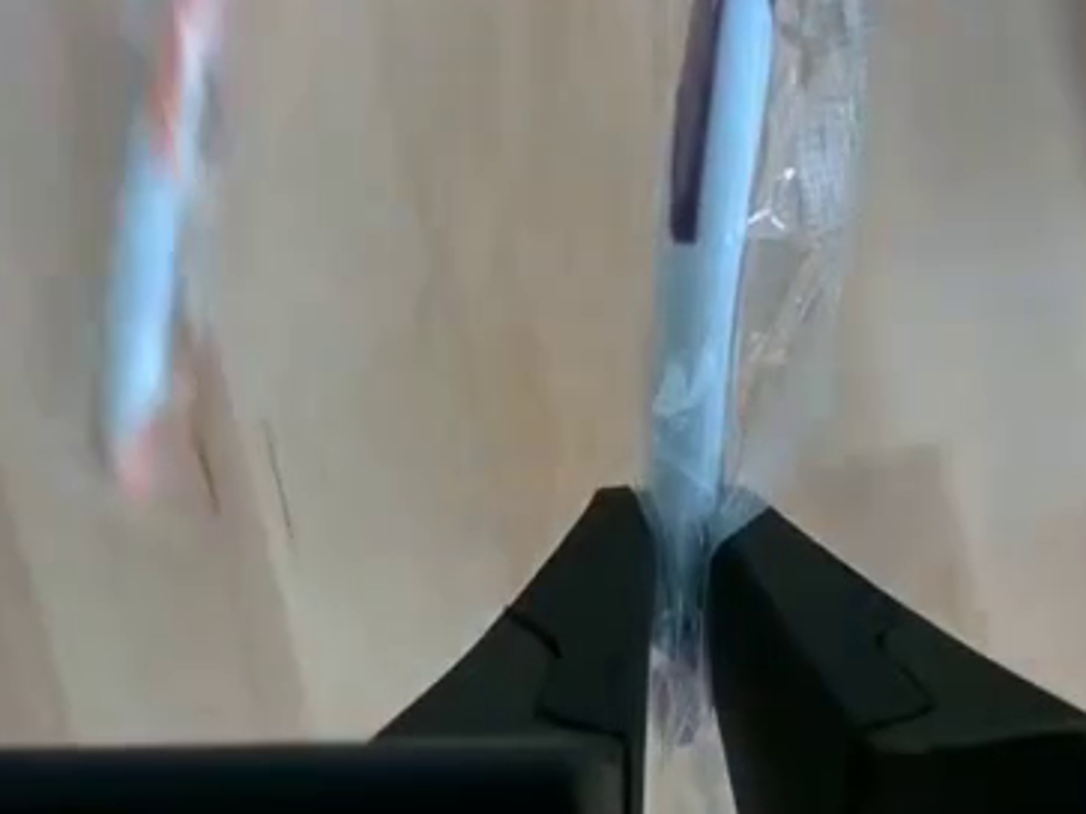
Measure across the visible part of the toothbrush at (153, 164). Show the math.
True size ≈ 1.4 cm
Edge pixels: (128, 161), (200, 171)
Size in pixels = √((200 − 128)² + (171 − 161)²) = 73 px
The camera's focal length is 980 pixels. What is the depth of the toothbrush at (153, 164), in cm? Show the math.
Distance from the camera = focal length × true size / size in pixels = 980 × 1.4 / 73 = 18.8 cm
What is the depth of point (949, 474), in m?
0.194
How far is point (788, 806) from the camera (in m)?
0.075
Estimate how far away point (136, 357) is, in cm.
18.2
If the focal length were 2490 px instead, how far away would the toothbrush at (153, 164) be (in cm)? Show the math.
Distance from the camera = focal length × true size / size in pixels = 2490 × 1.4 / 73 = 47.8 cm
